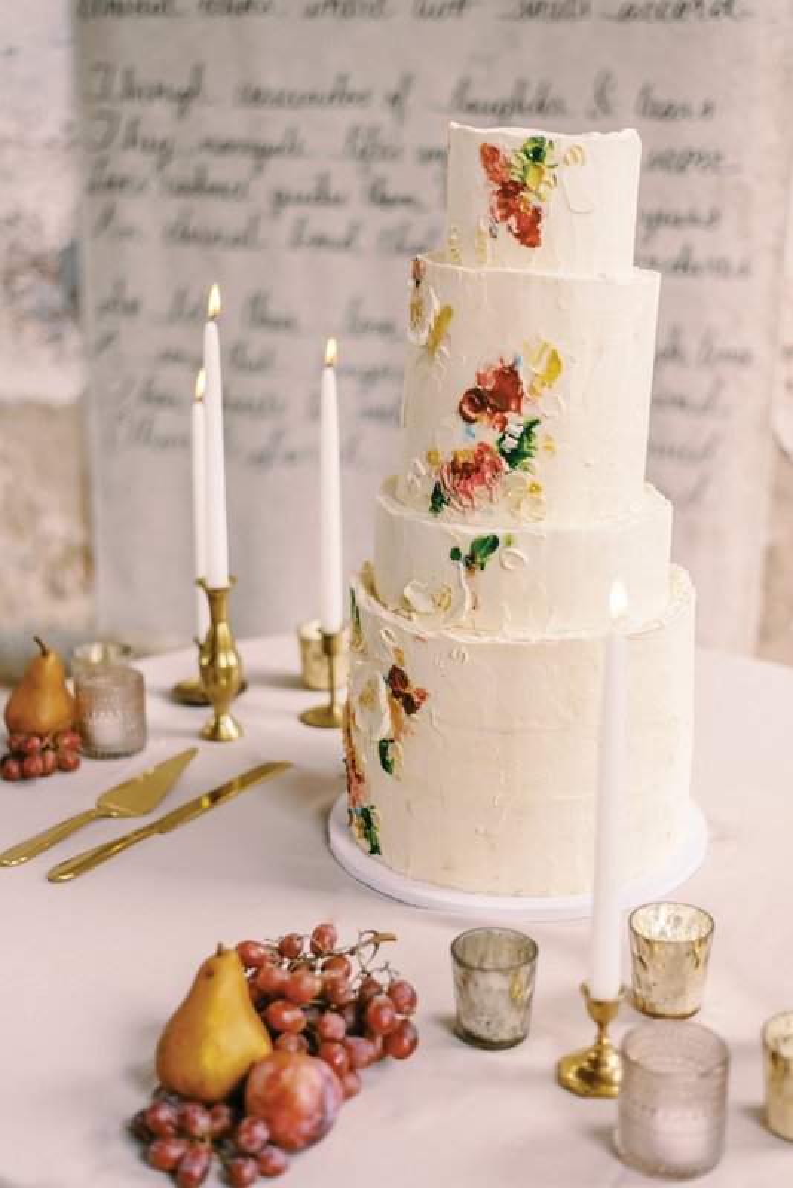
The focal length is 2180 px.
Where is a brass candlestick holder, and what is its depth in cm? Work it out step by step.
Location: (220, 667)
Opposite edges: (217, 587), (223, 741)
Span in the image = sqrt((223 - 217)^2 + (741 - 587)^2) = 154 px
True span ≈ 12.8 cm
Depth = focal length * true span / span in the image = 2180 * 12.8 / 154 = 181.2 cm
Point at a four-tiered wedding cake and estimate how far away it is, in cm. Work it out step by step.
Location: (523, 541)
Opposite edges: (499, 891), (547, 137)
Span in the image = sqrt((547 - 499)^2 + (891 - 137)^2) = 756 px
True span ≈ 52.9 cm
Depth = focal length * true span / span in the image = 2180 * 52.9 / 756 = 152.5 cm
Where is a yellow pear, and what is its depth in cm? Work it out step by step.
Location: (213, 1034)
Opposite edges: (193, 1099), (236, 954)
Span in the image = sqrt((236 - 193)^2 + (1099 - 954)^2) = 151 px
True span ≈ 9.1 cm
Depth = focal length * true span / span in the image = 2180 * 9.1 / 151 = 131.4 cm
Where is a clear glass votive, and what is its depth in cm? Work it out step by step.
Location: (671, 1099)
Opposite edges: (670, 1176), (676, 1020)
Span in the image = sqrt((676 - 670)^2 + (1176 - 1020)^2) = 156 px
True span ≈ 9.0 cm
Depth = focal length * true span / span in the image = 2180 * 9.0 / 156 = 125.8 cm
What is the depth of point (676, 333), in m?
2.416
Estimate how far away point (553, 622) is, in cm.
153.0
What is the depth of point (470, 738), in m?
1.528
